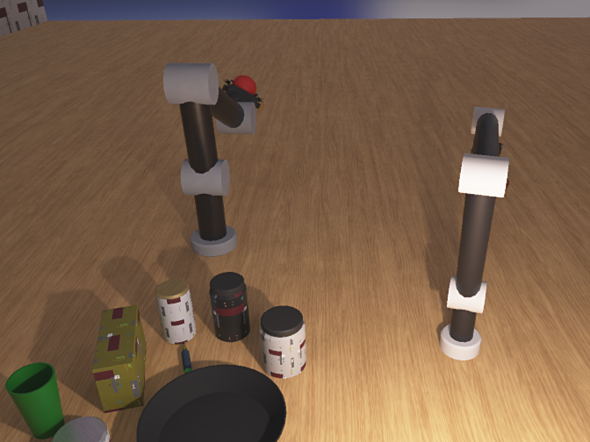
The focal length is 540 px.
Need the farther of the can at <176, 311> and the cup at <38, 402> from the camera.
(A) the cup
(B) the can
(B)
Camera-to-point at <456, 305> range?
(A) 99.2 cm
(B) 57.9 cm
(A)
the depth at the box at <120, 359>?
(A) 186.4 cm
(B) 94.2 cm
(B)
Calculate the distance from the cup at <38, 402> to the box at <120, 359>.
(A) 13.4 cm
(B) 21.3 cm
(A)
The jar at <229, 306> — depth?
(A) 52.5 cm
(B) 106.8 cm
(B)
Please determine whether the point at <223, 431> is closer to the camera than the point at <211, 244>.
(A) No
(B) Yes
(B)
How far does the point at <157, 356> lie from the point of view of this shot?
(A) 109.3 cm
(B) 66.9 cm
(A)
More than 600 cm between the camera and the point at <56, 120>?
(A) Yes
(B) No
(B)
